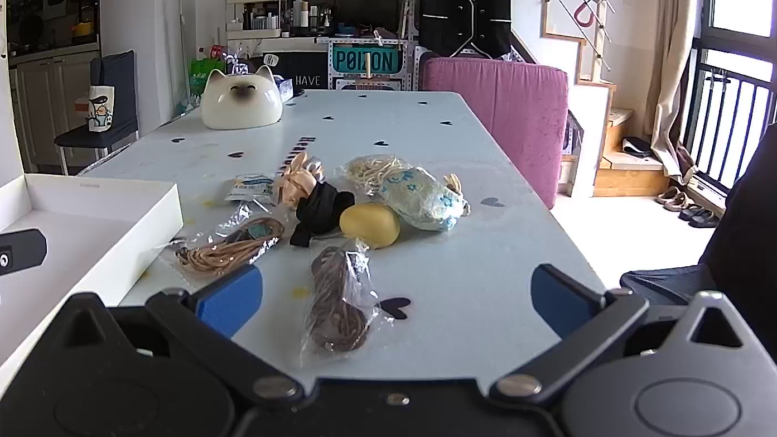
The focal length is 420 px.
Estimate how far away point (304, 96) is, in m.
1.102
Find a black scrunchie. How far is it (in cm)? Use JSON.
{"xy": [319, 210], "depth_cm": 41.8}
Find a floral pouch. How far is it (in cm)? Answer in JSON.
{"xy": [423, 199], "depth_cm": 41.3}
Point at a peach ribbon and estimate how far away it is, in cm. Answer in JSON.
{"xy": [293, 181], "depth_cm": 47.6}
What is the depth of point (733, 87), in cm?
195.1
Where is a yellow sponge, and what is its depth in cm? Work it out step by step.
Pixel: (370, 224)
Edges: (343, 212), (398, 236)
Span in the image = √((398 − 343)² + (236 − 212)²) = 60 px
Real span ≈ 5.9 cm
Distance from the camera = focal length × real span / span in the image = 420 × 5.9 / 60 = 41.3 cm
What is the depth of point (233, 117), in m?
0.784
